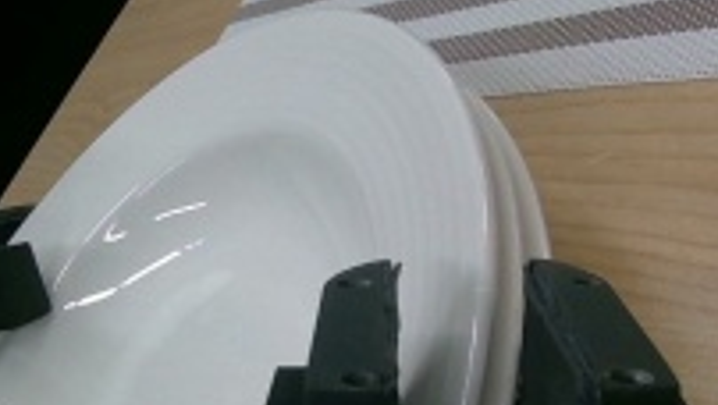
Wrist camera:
**The point at <602, 161> is how far from the plates @ <232, 243>?
[A] 10 cm [B] 31 cm [C] 18 cm**
A

**The point at <318, 243> is how far from the point at <634, 94>?
[A] 8 cm [B] 4 cm**
A

**The point at <481, 23> is how far from the point at <563, 58>?
[A] 4 cm [B] 1 cm [C] 2 cm**
A

**The point at <104, 94> is how far from the point at <705, 97>?
[A] 40 cm [B] 73 cm**
A

**Let me know the depth of the plates @ <232, 243>.
[A] 42 cm [B] 21 cm**
B

**closer one? the point at <104, 94> / the point at <318, 243>
[A] the point at <318, 243> [B] the point at <104, 94>**
A

**From where the camera stands, is the point at <634, 94> or the point at <481, 23> closer?
[A] the point at <634, 94> [B] the point at <481, 23>**
A

